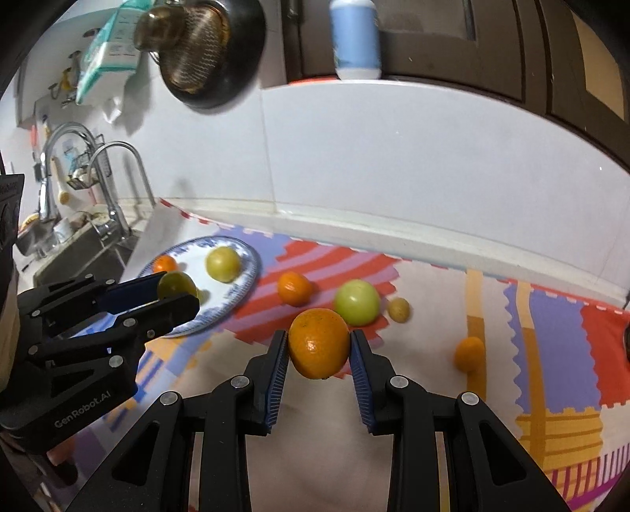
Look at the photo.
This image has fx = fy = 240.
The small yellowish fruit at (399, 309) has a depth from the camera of 9.8 in.
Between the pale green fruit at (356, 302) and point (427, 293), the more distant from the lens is point (427, 293).
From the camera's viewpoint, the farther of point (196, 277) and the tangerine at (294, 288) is point (196, 277).
